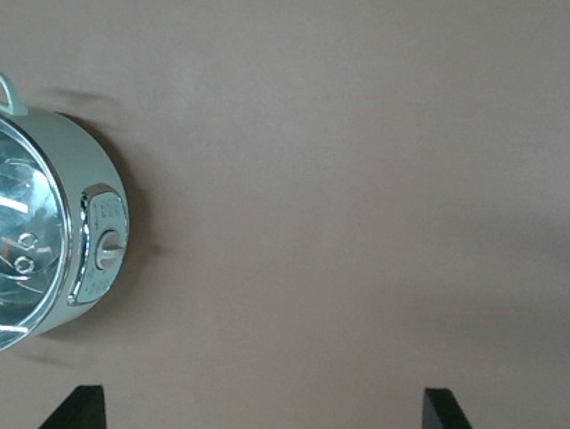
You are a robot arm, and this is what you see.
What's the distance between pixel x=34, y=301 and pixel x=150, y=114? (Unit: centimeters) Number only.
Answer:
23.4
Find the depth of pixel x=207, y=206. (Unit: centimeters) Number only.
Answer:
60.6
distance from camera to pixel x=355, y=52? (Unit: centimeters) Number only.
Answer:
56.4
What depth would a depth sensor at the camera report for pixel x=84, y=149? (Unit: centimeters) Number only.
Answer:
55.4
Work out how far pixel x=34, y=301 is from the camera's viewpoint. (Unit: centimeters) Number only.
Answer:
56.4
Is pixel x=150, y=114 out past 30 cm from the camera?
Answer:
Yes.
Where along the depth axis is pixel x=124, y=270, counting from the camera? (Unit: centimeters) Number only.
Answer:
63.0
